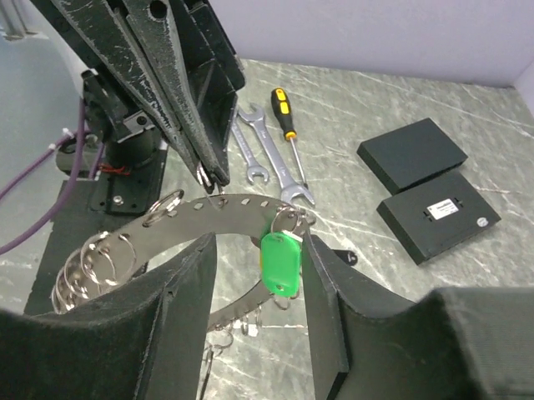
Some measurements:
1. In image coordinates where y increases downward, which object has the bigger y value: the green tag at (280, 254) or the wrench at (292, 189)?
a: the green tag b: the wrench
a
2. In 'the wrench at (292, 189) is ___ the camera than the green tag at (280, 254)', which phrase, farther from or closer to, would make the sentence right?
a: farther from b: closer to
a
